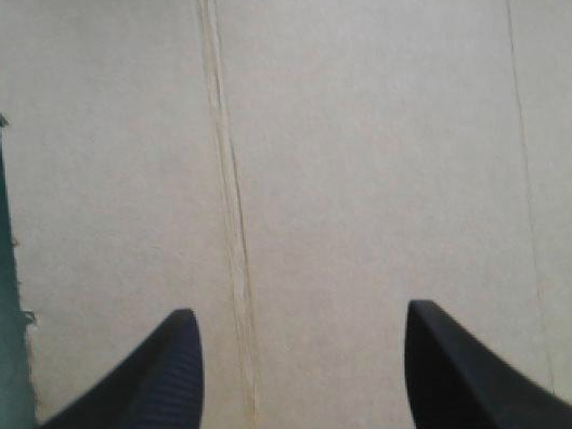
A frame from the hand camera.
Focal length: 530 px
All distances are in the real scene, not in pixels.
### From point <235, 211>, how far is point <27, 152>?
4.3 inches or so.

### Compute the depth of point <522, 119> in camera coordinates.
Roughly 12.7 inches from the viewpoint.

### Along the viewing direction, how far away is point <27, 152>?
11.0 inches from the camera.

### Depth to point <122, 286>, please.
Looks like 11.2 inches.

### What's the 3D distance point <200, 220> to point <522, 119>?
The distance is about 7.9 inches.

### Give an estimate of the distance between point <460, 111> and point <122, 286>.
About 8.5 inches apart.

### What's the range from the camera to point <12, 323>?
Close to 11.0 inches.

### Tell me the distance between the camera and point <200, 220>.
Its depth is about 11.5 inches.

